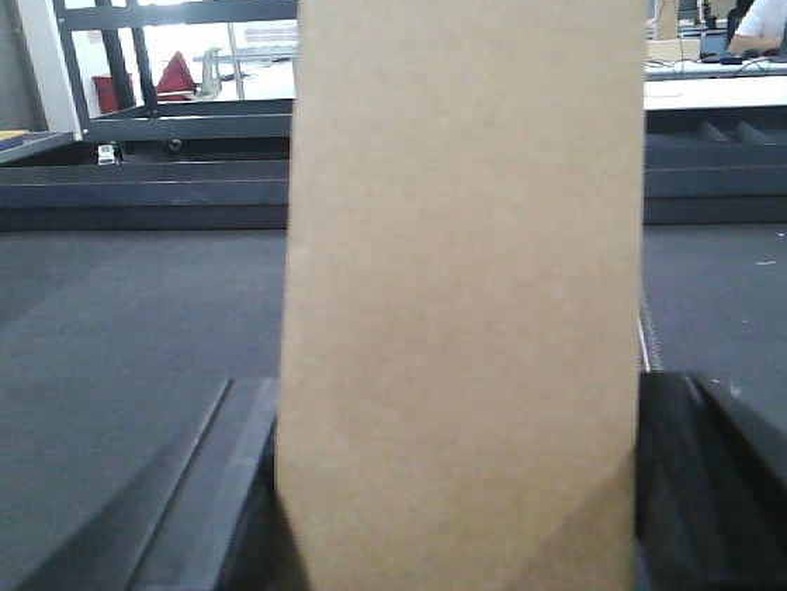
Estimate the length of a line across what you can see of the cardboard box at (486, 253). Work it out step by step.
Real size ≈ 4.7 cm
Edges: (289, 248), (640, 257)
Size in the image = √((640 − 289)² + (257 − 248)²) = 351 px
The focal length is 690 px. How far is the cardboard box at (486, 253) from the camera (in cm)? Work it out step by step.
Distance from the camera = focal length × real size / size in the image = 690 × 4.7 / 351 = 9.2 cm
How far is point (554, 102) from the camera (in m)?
0.092
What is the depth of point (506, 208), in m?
0.092
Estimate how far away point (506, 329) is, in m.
0.091
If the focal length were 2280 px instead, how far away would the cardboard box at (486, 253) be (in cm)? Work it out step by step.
Distance from the camera = focal length × real size / size in the image = 2280 × 4.7 / 351 = 30.5 cm
